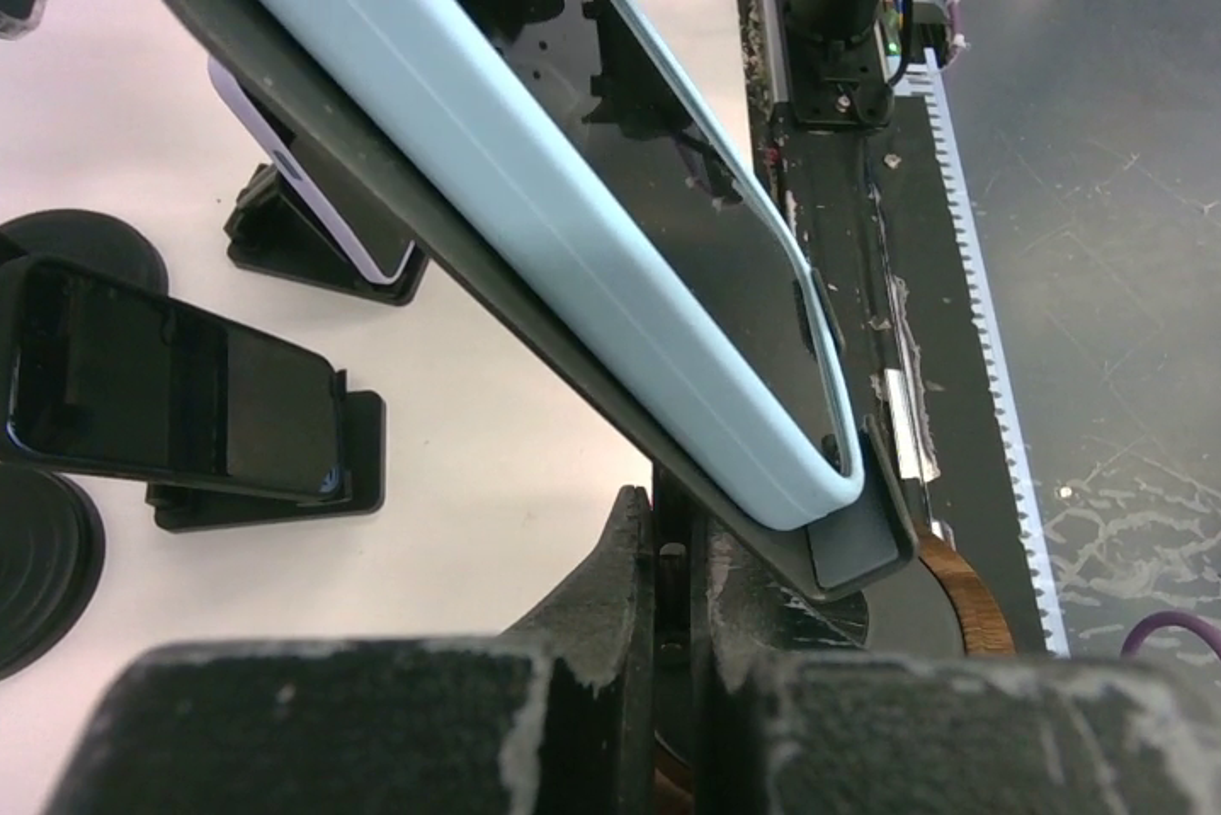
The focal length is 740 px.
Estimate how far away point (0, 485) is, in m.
0.371
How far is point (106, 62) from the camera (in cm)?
48.7
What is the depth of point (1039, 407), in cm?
45.0
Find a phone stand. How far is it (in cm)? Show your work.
Location: (281, 245)
Edge pixels: (237, 204), (392, 305)
Span in pixels = sqrt((392 - 237)^2 + (305 - 204)^2) = 185 px
Real span: about 10.2 cm
Distance from the camera = focal length * real span / span in pixels = 740 * 10.2 / 185 = 40.8 cm
